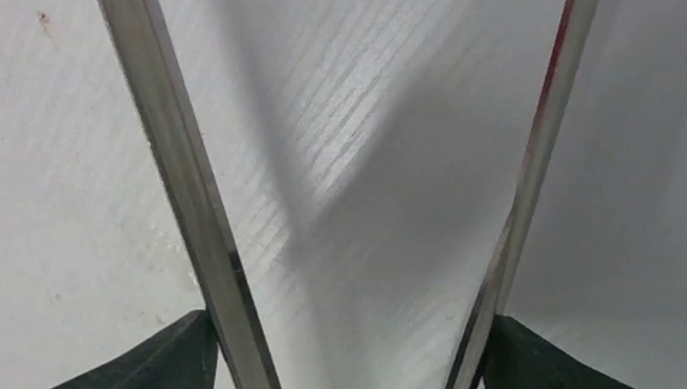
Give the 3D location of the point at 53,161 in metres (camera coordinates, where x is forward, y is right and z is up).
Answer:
(0.184, -0.085, 0.010)

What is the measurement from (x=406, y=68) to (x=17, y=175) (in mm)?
123

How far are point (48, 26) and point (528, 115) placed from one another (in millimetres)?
129

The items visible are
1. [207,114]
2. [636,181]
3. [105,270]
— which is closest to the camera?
[636,181]

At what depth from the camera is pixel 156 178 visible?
0.575 feet

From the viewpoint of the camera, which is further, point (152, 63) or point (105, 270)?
point (105, 270)

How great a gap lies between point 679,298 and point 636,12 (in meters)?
0.066

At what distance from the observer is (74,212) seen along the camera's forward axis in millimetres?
187

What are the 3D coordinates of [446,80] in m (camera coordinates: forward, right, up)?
(0.146, 0.024, 0.026)

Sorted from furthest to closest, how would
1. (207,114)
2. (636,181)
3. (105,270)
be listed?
(105,270) > (207,114) > (636,181)

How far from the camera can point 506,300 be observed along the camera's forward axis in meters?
0.154

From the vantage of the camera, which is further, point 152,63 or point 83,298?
point 83,298

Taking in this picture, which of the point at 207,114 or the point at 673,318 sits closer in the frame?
the point at 673,318

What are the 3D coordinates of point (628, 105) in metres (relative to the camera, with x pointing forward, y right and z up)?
(0.135, 0.063, 0.019)

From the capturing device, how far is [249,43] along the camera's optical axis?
0.158 metres

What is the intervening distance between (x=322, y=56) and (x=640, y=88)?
73 mm

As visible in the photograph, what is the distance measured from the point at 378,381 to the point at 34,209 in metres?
0.117

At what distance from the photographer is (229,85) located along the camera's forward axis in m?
0.162

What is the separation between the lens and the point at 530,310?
15.3 centimetres

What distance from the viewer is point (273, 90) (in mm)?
159

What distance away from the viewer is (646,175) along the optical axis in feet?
0.452

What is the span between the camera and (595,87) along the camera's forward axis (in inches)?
5.38

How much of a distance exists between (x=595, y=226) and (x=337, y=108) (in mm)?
68
